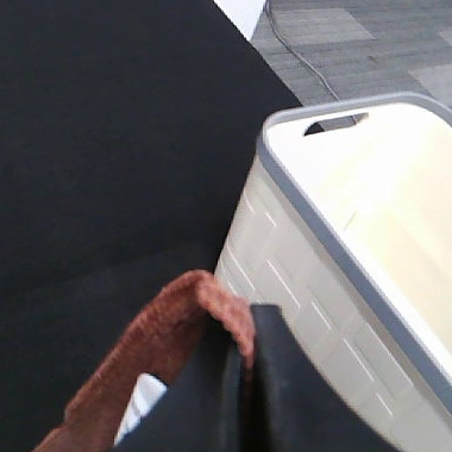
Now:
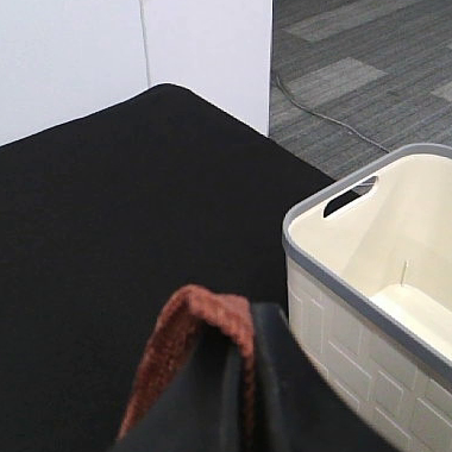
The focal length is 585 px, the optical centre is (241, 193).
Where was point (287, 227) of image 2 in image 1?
[266, 130]
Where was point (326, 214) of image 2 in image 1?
[307, 133]
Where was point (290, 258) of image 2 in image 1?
[261, 165]
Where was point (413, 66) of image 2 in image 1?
[400, 39]
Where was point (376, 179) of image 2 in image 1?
[366, 115]
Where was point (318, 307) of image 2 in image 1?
[270, 222]
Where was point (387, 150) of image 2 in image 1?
hidden
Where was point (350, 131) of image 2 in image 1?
[321, 81]
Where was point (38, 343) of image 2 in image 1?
out of view
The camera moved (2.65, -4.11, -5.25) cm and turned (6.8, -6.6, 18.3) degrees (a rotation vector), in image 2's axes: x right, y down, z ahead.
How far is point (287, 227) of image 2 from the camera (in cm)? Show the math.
Same point in image 1: (266, 130)
Lens distortion: small
Without the rotation = (266, 130) rotated by (-6.8, 6.6, -18.3) degrees = (322, 183)
Shift in y = 183 - 227 = -44 px
Pixels from centre = 183 - 193 = -10 px
Depth = (focal length × move down - pixels from centre × move ahead) / shift = (585 × (-4.11) - (-10) × (-5.25)) / (-44) = (-2404.35 - 52.5) / (-44) = -2456.85 / (-44) = 55.8 cm
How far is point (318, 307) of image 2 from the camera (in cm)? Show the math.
Same point in image 1: (270, 222)
Lens distortion: small
Without the rotation = (270, 222) rotated by (-6.8, 6.6, -18.3) degrees = (357, 270)
Shift in x = 357 - 318 = 39 px
Pixels from centre = 357 - 241 = 116 px
Depth = (focal length × move right - pixels from centre × move ahead) / shift = (585 × 2.65 - 116 × (-5.25)) / 39 = (1550.25 - (-609)) / 39 = 2159.25 / 39 = 55.4 cm
